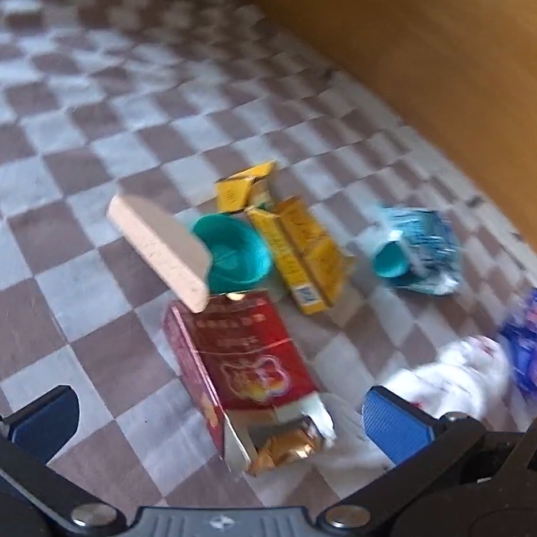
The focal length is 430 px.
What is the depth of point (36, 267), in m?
0.202
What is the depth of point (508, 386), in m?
0.310
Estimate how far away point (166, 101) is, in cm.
33.1
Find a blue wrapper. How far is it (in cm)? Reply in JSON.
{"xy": [530, 338], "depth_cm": 30.7}
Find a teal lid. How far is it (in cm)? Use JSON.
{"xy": [242, 263], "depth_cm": 25.4}
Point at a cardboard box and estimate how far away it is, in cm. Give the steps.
Location: (245, 374)
Opposite edges: (209, 303), (288, 461)
Apparent span = √((288 - 209)² + (461 - 303)²) = 177 px
Real span ≈ 8.2 cm
Distance = focal length × real span / apparent span = 430 × 8.2 / 177 = 19.9 cm
